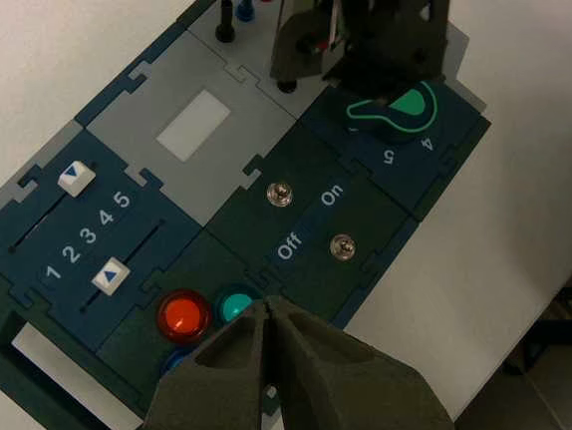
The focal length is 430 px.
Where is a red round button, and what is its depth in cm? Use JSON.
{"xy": [181, 315], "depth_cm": 25.4}
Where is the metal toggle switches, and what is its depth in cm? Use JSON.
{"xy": [280, 195], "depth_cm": 28.4}
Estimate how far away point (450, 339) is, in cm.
32.5
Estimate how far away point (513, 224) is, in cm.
34.3
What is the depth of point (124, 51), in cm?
29.8
